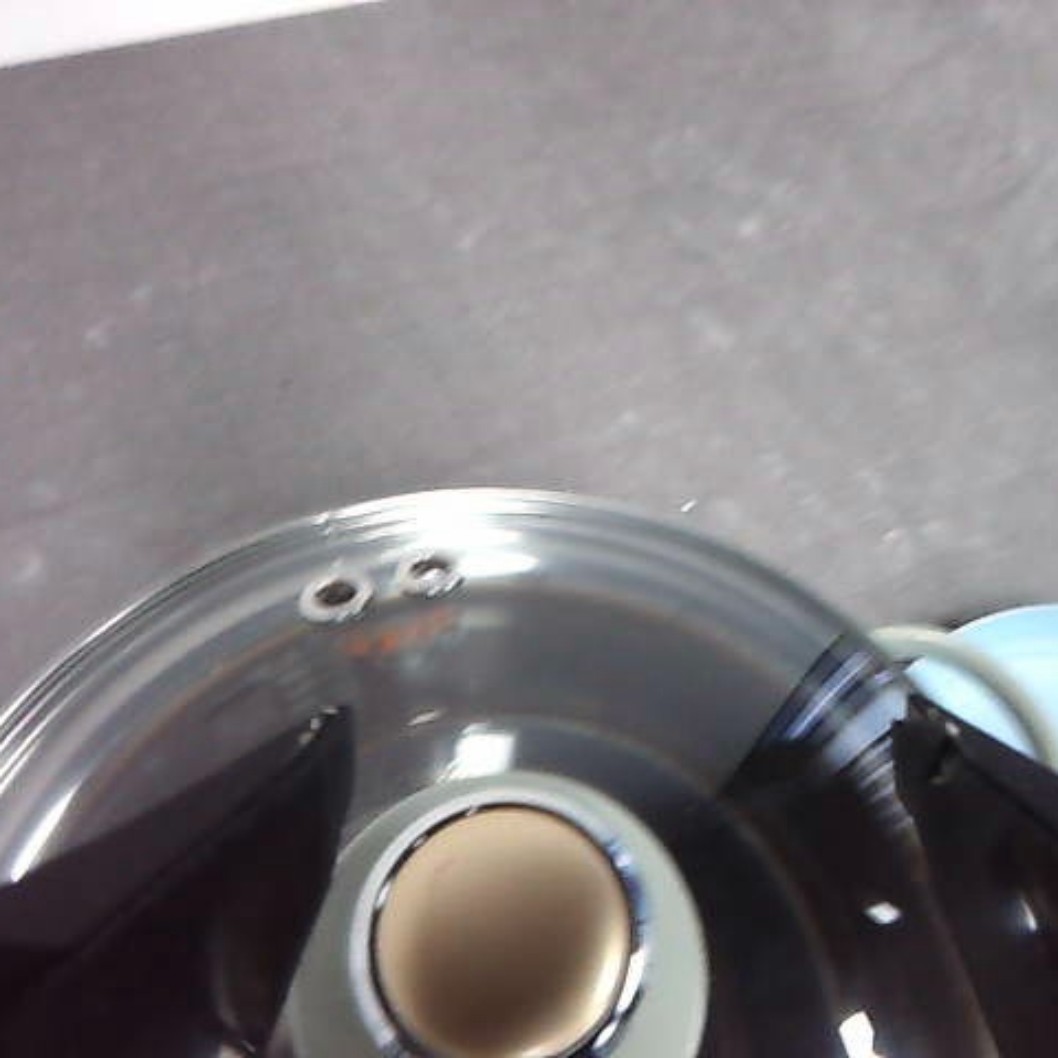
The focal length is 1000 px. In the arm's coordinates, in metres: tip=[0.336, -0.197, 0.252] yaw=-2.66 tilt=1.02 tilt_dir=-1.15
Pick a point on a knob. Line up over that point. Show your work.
Knob: at (505, 937)
Spot straight below the gripper: (605, 897)
Gap right in the image ≈ -0.016 m
Gap up in the image ≈ -0.006 m
Image right, in the arm's axes = (cos(yaw), sin(yaw)) = (cos(-2.66), sin(-2.66)) = (-0.886, -0.463)
Image up, in the arm's axes = (-sin(yaw), cos(yaw)) = (0.463, -0.886)
Move = gap right * image right + gap up * image up = -0.016 * (-0.886, -0.463) + (-0.006) * (0.463, -0.886) = (0.011, 0.013) m
New position = tip + move = (0.336, -0.197) + (0.011, 0.013) = (0.347, -0.184) m
Distance to move = sqrt(0.011^2 + 0.013^2) = 0.017 m
Lined up before the move (within 0.02 m)? 0.017 < 0.02, so yes
